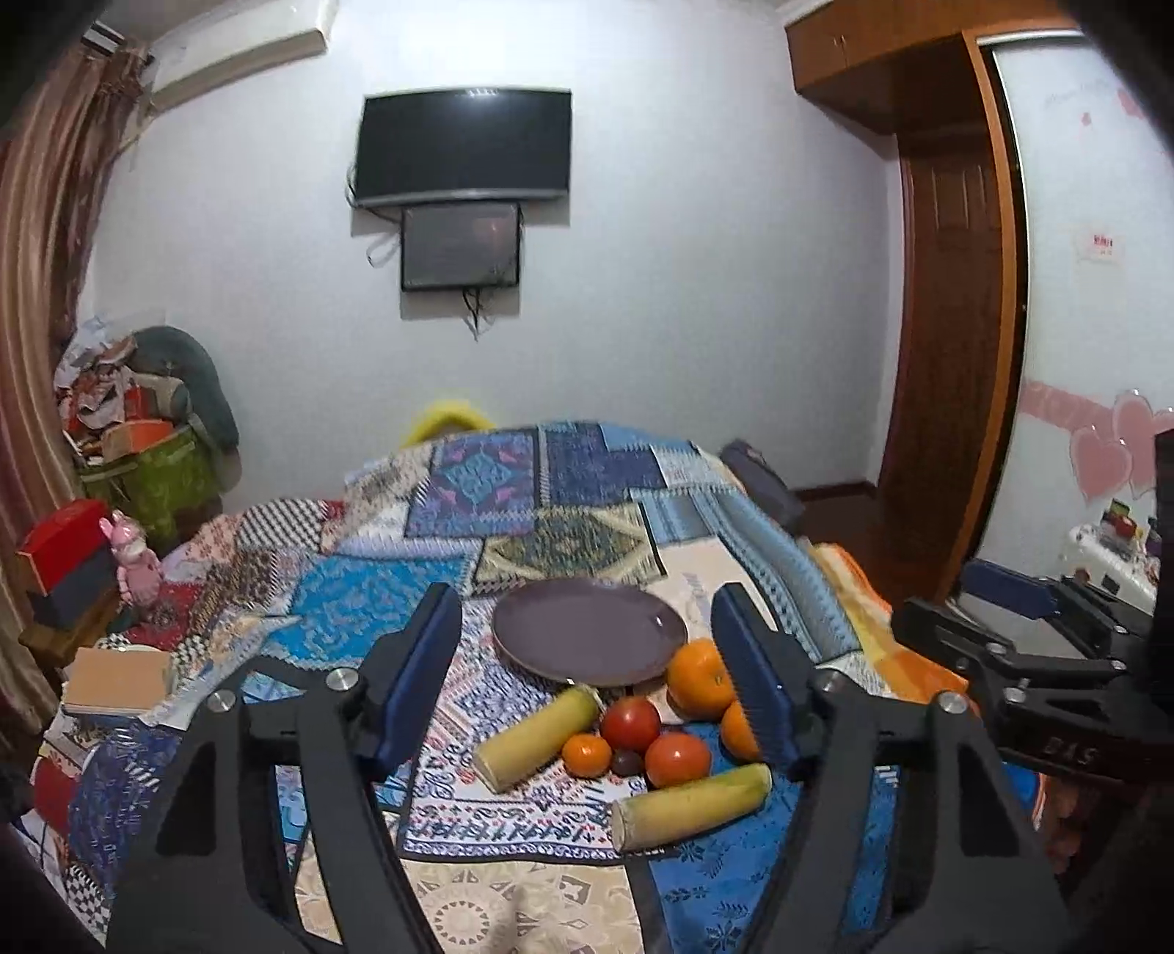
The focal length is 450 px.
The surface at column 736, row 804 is 0.0 in above the bed.
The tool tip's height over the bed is 8.0 in.
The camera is 10.8 in above the bed.
